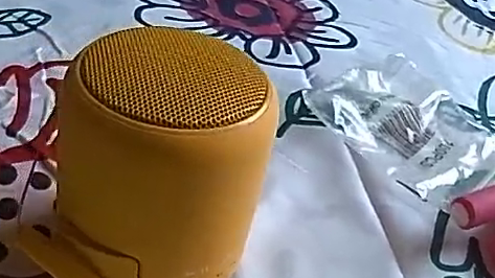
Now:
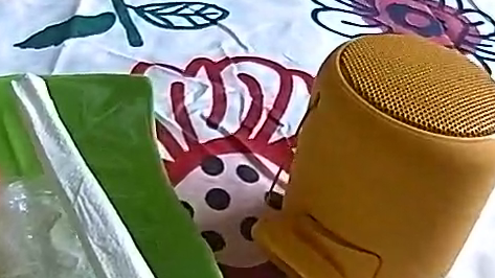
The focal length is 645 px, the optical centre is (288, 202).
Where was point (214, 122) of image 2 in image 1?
[13, 131]
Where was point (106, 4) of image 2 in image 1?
out of view
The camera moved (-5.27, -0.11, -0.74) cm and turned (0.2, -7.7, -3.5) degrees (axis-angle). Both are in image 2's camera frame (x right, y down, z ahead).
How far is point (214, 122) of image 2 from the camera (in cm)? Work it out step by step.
In image 1: (13, 131)
Lens distortion: too large to triangulate
Depth ≈ 30.5 cm
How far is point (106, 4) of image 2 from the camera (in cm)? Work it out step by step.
In image 1: out of view, so can't triangulate
Depth ≈ 38.6 cm
